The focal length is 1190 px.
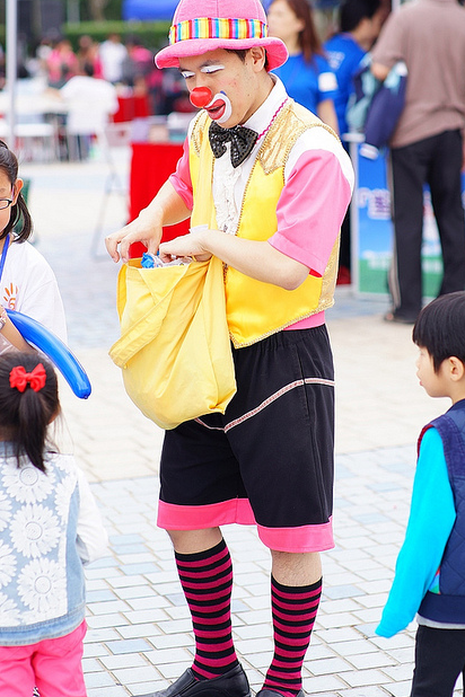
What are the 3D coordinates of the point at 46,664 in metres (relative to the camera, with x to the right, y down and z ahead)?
(-0.37, 0.64, 2.43)

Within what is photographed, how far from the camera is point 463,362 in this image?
7.61 ft

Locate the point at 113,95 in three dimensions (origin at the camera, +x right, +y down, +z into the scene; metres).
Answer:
(-1.94, -4.13, 19.37)

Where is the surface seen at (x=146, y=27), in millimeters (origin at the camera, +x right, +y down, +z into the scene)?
(-2696, -10019, 37062)

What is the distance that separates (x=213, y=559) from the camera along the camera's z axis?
2988 millimetres

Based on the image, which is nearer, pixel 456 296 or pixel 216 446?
pixel 456 296

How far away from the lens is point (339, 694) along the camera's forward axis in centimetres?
313

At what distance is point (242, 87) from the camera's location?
8.82 ft

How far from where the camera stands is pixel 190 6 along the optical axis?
2.67 m

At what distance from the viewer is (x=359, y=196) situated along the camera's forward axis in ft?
26.9

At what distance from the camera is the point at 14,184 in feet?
9.27

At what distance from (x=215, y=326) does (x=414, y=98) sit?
486 centimetres

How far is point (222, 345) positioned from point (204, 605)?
0.71m

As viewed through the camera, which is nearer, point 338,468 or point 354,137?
point 338,468

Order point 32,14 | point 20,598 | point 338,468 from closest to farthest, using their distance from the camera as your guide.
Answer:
point 20,598 < point 338,468 < point 32,14

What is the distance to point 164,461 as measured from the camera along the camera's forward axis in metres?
3.00

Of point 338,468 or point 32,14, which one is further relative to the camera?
point 32,14

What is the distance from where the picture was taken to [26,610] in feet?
7.75

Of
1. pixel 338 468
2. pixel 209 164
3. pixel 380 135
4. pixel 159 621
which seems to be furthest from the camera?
pixel 380 135

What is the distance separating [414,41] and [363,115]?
55cm

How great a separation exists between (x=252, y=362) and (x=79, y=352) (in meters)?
4.27

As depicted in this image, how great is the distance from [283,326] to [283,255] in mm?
226

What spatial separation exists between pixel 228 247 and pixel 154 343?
297mm
